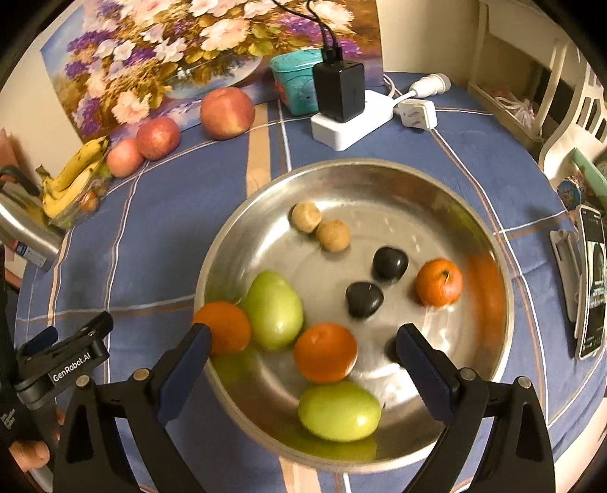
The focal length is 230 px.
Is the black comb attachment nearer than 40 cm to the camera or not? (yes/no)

no black comb attachment in this image

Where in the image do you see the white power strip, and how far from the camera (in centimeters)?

(351, 124), 22 cm

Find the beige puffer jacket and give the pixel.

no beige puffer jacket in view

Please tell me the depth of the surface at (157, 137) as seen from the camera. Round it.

about 26 cm

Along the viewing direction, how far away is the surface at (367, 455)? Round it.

about 10 cm

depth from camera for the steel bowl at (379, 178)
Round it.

about 18 cm

